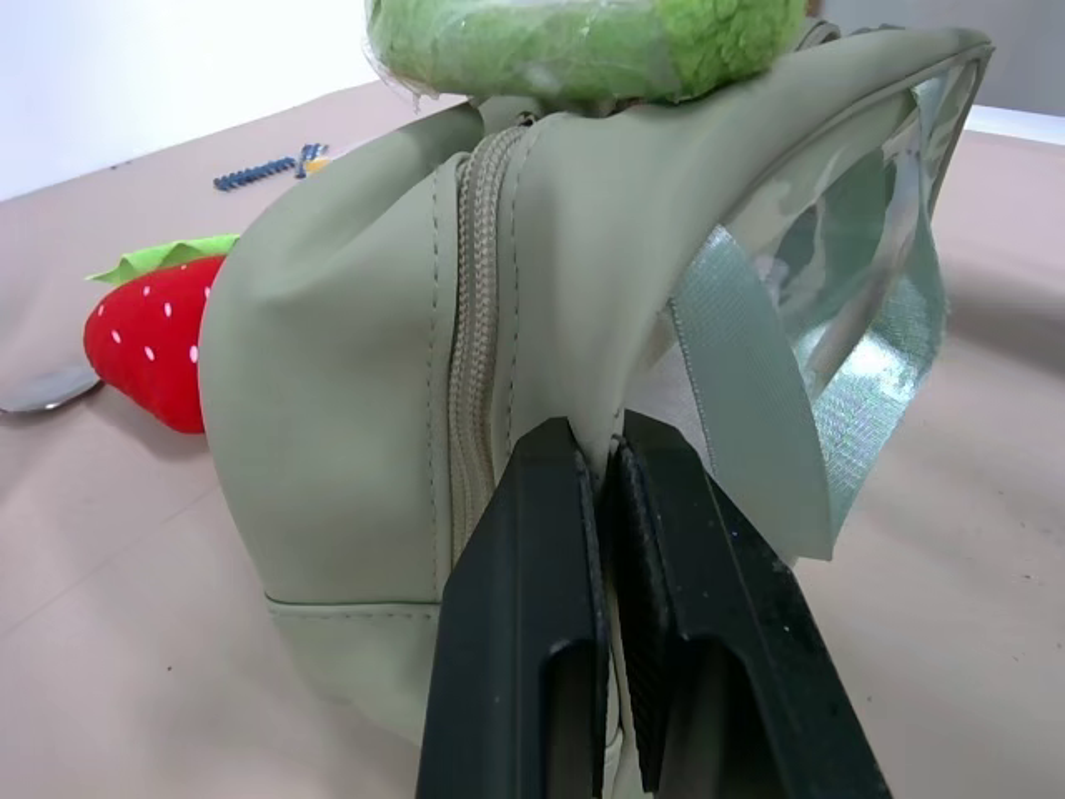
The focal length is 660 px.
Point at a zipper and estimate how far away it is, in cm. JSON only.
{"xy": [471, 378], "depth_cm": 10.2}
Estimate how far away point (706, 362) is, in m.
0.10
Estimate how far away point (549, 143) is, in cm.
9.6
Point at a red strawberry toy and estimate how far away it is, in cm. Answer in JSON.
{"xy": [142, 332], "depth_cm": 25.5}
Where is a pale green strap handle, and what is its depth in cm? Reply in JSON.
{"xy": [762, 392], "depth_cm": 11.1}
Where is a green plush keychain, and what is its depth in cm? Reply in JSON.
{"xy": [578, 50], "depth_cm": 10.3}
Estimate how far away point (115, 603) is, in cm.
21.5
